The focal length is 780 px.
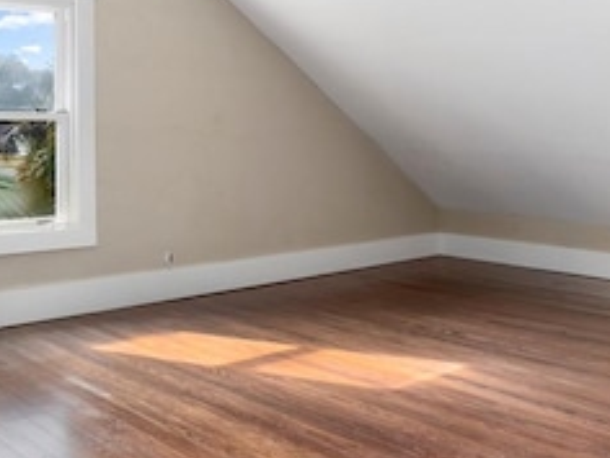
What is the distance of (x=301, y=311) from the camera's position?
18.2ft

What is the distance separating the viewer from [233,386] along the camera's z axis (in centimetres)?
391

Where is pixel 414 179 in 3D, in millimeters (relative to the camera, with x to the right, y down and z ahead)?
(1029, -495, 7626)

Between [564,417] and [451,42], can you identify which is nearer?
[564,417]

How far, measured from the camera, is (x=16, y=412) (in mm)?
3459

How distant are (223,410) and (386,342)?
1489mm

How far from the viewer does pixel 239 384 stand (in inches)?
156

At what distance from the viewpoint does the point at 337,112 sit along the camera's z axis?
6914 millimetres

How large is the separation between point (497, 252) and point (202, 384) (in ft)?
14.0

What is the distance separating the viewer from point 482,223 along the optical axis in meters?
7.66

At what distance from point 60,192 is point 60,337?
102 centimetres

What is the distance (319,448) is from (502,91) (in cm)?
323

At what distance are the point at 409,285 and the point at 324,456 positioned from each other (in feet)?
11.3

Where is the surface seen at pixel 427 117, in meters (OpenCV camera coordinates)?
(0.96, -0.91, 6.31)

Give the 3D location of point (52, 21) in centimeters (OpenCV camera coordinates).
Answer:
(-170, -139, 502)

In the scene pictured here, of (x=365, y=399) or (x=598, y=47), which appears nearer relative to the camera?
(x=365, y=399)

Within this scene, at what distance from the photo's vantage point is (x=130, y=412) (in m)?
3.51

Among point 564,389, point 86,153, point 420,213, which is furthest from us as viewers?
point 420,213

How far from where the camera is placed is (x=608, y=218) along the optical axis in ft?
21.6

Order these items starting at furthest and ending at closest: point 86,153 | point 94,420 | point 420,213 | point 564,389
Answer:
point 420,213, point 86,153, point 564,389, point 94,420

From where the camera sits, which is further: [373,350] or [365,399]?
[373,350]

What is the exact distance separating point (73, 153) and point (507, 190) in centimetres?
373

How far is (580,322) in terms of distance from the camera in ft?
17.5
